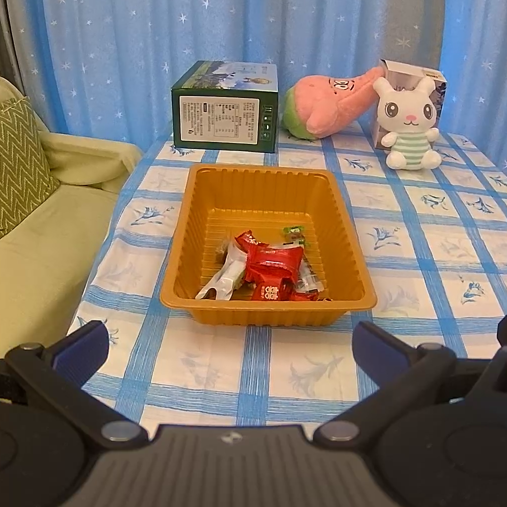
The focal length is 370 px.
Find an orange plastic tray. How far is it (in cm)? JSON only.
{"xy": [225, 200], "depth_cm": 56.5}
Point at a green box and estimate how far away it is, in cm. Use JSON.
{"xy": [222, 103], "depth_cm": 67.0}
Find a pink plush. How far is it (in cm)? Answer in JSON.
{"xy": [320, 105], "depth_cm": 70.8}
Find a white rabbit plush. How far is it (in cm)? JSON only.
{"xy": [406, 114], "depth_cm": 62.7}
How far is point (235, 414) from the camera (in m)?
0.32
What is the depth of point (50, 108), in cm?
130.3
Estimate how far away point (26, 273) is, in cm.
91.9
